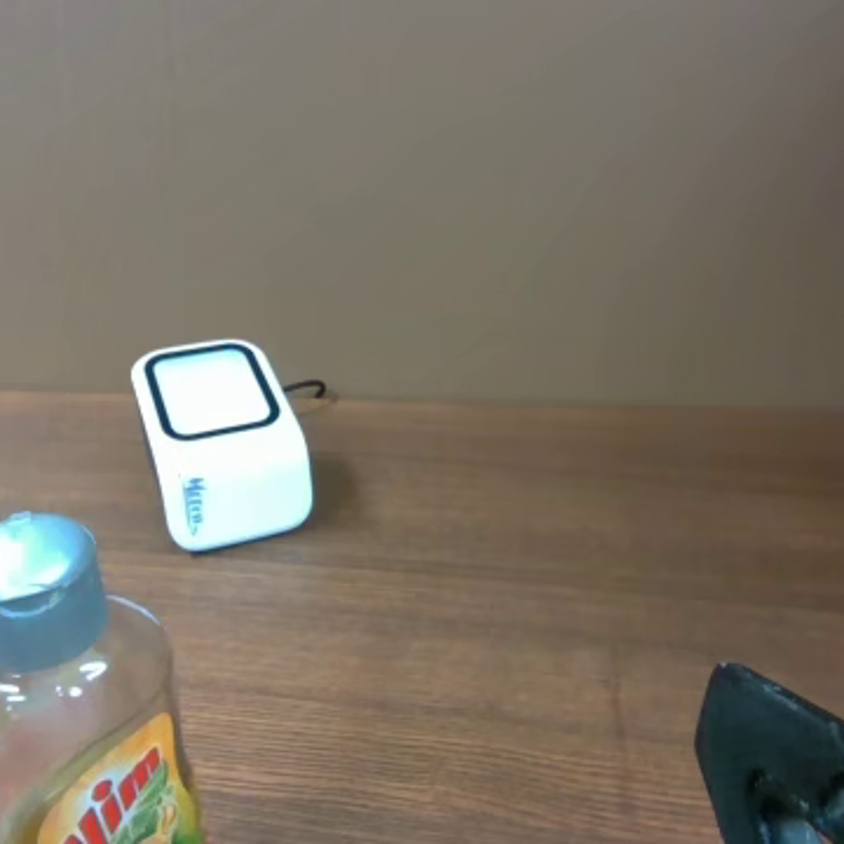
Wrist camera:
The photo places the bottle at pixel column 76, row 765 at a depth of 18.0 cm.
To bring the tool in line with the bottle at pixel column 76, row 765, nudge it left.
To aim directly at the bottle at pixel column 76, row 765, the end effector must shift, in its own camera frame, down.
